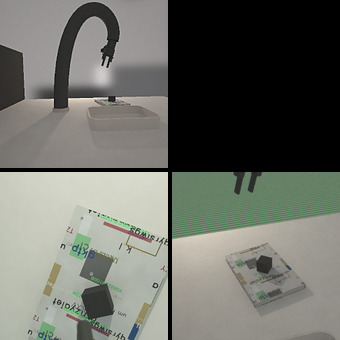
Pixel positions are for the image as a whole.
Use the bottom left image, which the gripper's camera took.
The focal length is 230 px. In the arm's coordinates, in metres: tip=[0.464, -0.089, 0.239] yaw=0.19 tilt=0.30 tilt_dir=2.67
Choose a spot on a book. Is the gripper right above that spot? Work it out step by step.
Book: at (99, 263)
Spot straight below the gripper: (92, 262)
Offset right in the picture ≈ 0.011 m
Offset up in the picture ≈ -0.002 m
Picture right, in the arm's axes = (cos(yaw), sin(yaw)) = (cos(0.19), sin(0.19)) = (0.982, 0.189)
Picture up, in the arm's axes = (-sin(yaw), cos(yaw)) = (-0.189, 0.982)
Move = offset right × picture right + offset up × picture up = 0.011 × (0.982, 0.189) + (-0.002) × (-0.189, 0.982) = (0.011, 0.000) m
Goal = tip + move = (0.464, -0.089) + (0.011, 0.000) = (0.475, -0.089) m
Length of the move = √(0.011² + 0.000²) = 0.011 m
Lined up (within 0.02 m)? 0.011 < 0.02, so yes
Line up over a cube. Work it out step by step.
Cube: at (97, 301)
Spot straight below the gripper: (92, 262)
Offset right in the picture ≈ 0.012 m
Offset up in the picture ≈ -0.047 m
Picture right, in the arm's axes = (cos(yaw), sin(yaw)) = (cos(0.19), sin(0.19)) = (0.982, 0.189)
Picture up, in the arm's axes = (-sin(yaw), cos(yaw)) = (-0.189, 0.982)
Move = offset right × picture right + offset up × picture up = 0.012 × (0.982, 0.189) + (-0.047) × (-0.189, 0.982) = (0.021, -0.044) m
Goal = tip + move = (0.464, -0.089) + (0.021, -0.044) = (0.485, -0.133) m
Length of the move = √(0.021² + (-0.044)²) = 0.049 m
Already lined up (within 0.02 m)? 0.049 ≥ 0.02, so no
